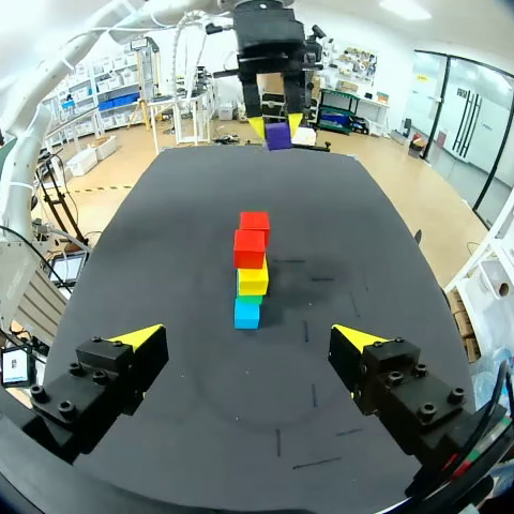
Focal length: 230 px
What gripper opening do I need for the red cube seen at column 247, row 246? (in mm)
Around 31 mm across.

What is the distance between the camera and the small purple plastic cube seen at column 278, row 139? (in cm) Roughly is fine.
It's 26 cm away.

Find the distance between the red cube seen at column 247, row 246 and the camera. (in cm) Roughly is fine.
Roughly 23 cm from the viewpoint.

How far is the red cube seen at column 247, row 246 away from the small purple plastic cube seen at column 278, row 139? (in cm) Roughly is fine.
I get 14 cm.

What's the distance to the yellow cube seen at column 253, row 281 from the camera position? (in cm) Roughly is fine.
Maybe 23 cm.

